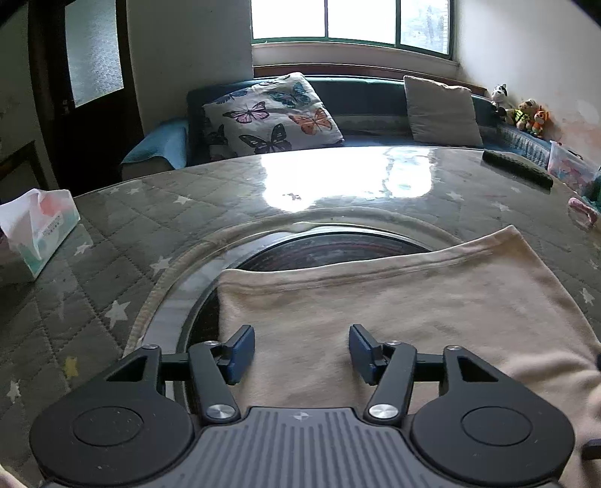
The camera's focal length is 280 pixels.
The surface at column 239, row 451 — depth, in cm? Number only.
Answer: 4.8
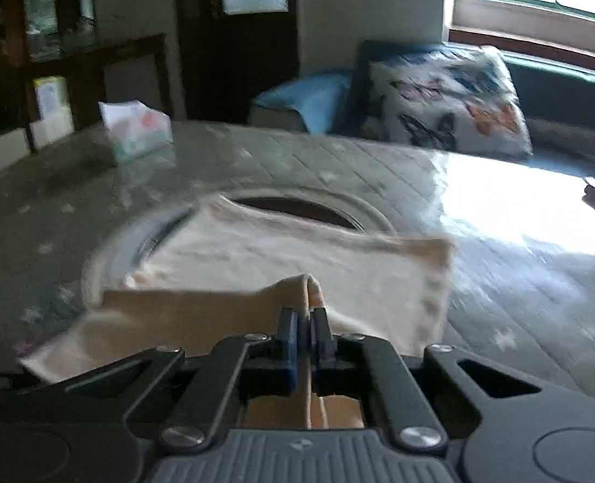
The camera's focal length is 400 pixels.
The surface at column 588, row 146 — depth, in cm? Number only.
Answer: 145.7
